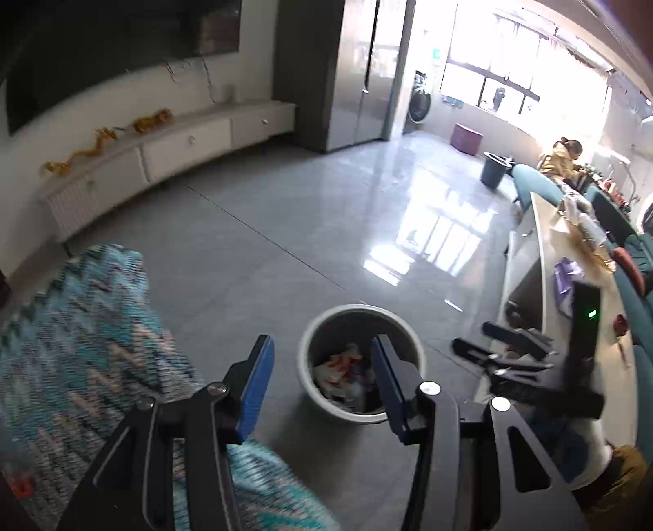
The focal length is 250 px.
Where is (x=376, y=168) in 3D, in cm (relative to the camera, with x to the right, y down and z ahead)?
(39.0, -78.6, 169.9)

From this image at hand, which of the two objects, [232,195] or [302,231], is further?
[232,195]

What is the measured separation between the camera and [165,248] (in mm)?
938

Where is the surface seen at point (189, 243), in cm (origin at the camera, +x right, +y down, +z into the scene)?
(-57.8, -13.9, 97.4)

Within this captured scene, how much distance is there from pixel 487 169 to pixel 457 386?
214.1cm

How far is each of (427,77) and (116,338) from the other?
376.0cm

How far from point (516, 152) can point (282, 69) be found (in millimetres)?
3203

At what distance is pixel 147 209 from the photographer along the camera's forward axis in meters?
1.117

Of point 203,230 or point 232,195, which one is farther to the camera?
point 232,195

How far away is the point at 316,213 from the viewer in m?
1.210

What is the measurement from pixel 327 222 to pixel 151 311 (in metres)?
0.981

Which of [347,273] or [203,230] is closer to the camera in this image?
[347,273]

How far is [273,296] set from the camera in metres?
0.846

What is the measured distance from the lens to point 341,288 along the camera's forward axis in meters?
0.901

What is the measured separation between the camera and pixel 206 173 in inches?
55.76

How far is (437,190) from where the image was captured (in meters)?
1.619

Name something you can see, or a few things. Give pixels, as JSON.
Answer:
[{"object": "bench", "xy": [545, 245]}]

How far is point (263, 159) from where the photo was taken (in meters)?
1.614
